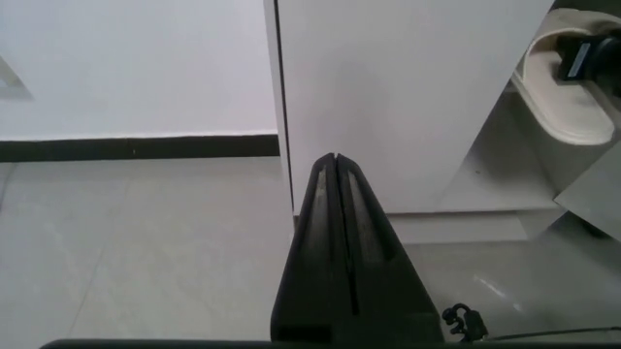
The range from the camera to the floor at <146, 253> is 60.7 cm.
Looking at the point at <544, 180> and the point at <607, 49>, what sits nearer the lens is the point at <607, 49>.
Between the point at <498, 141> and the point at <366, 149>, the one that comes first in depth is the point at <366, 149>.
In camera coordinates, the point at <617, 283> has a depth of 57.4 cm.
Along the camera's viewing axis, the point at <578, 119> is 30.8 cm out.
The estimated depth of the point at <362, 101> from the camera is 33.3 cm.
